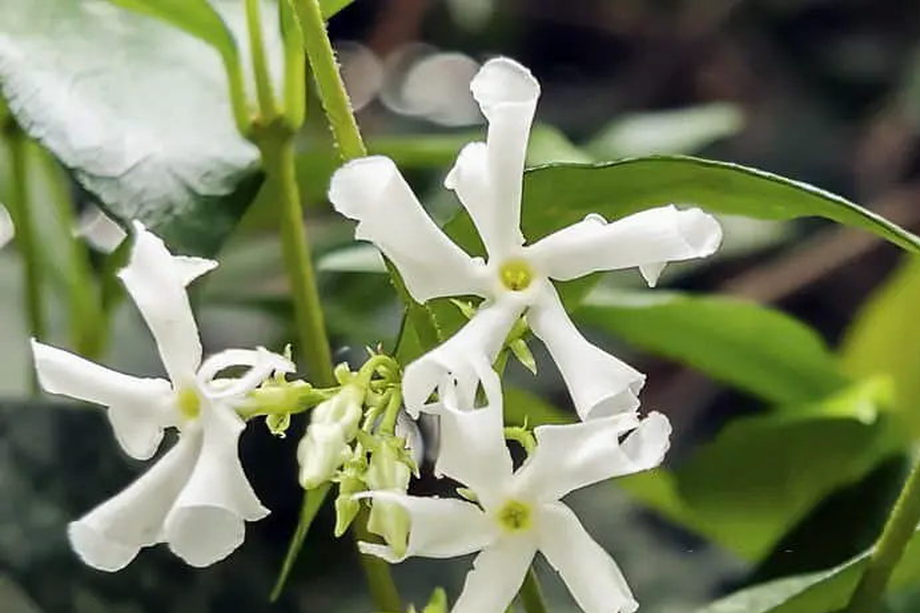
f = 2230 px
camera to the flower cluster at (398, 400) distance pls
Tell me briefly.
Estimated at 146 mm.

How big is the white petal at (626, 244) along its longest side? Tell me briefly.
13 mm, roughly.

